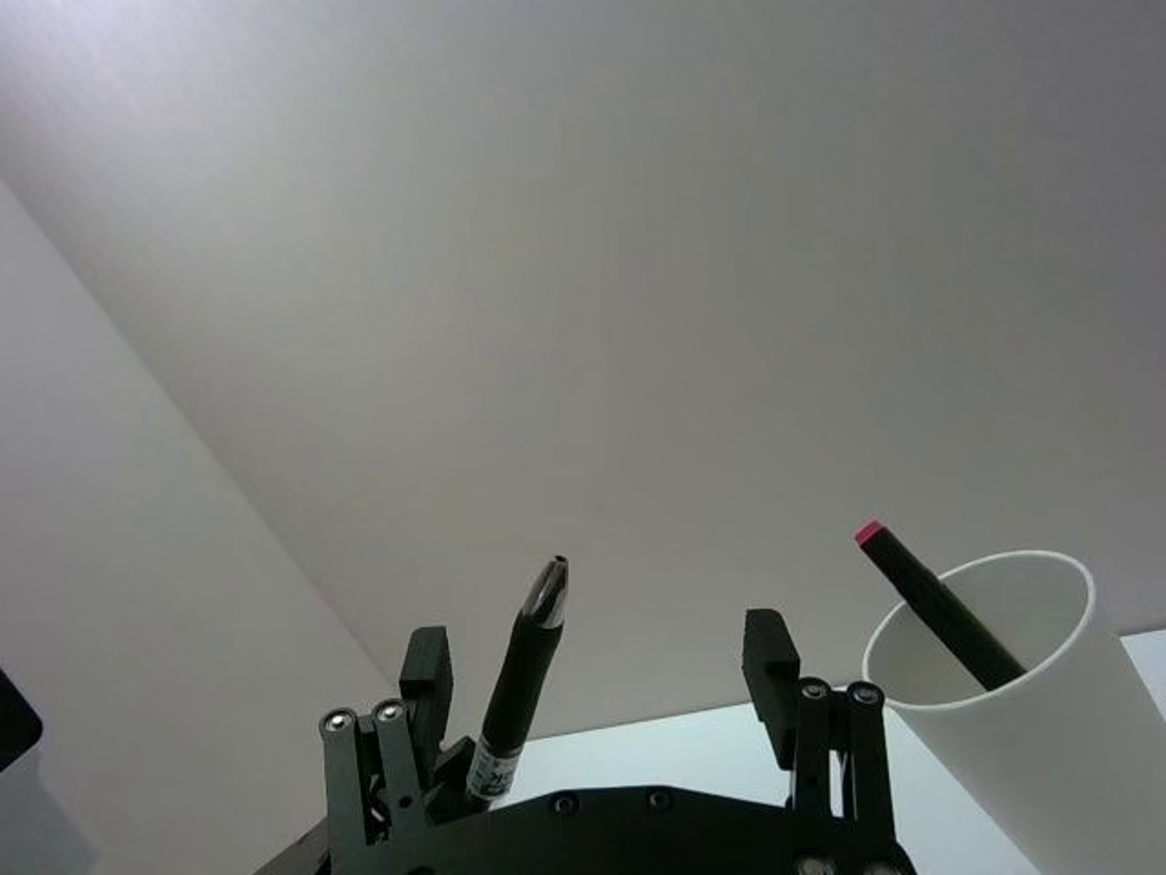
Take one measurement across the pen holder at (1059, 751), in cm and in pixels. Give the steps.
True size ≈ 6.9 cm
Opposite edges: (970, 792), (1125, 654)
Size in the image = √((1125 - 970)² + (792 - 654)²) = 208 px
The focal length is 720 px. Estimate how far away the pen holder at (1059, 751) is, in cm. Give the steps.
Distance from the camera = focal length · true size / size in the image = 720 · 6.9 / 208 = 23.9 cm
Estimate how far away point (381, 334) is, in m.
0.601
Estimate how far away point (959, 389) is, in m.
0.361
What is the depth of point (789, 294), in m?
0.389
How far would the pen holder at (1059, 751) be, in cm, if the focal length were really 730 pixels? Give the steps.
Distance from the camera = focal length · true size / size in the image = 730 · 6.9 / 208 = 24.2 cm
